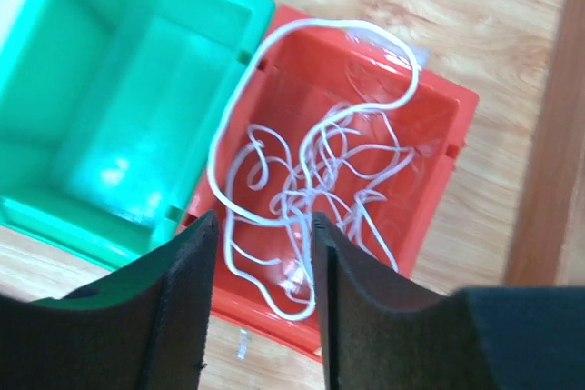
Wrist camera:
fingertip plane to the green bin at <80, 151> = 4 in.
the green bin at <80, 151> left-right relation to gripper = Left.
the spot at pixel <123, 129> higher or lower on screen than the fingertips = Higher.
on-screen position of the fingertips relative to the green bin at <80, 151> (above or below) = Below.
